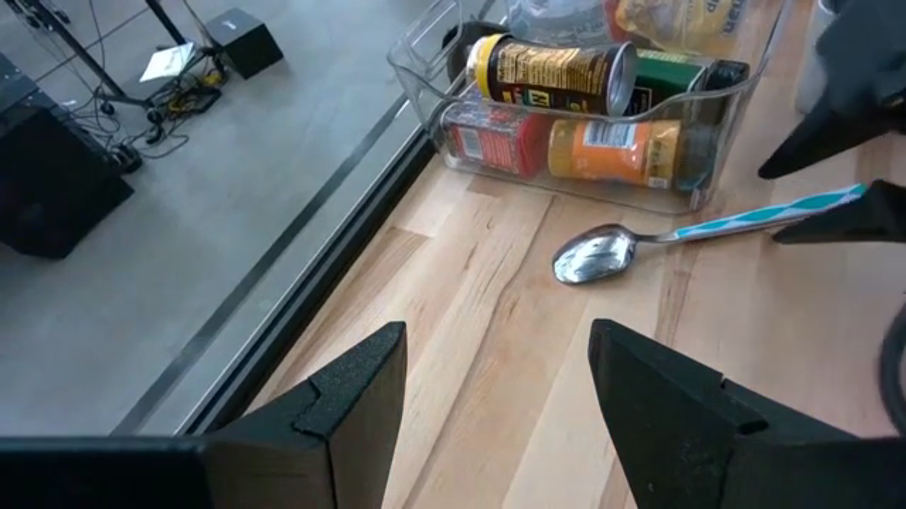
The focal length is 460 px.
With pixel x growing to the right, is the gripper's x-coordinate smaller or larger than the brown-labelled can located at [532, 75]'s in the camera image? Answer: smaller
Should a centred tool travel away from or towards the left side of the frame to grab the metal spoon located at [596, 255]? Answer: away from
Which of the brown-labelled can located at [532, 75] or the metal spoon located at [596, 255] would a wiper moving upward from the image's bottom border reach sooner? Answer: the metal spoon
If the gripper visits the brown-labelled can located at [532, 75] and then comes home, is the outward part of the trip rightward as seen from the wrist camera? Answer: yes
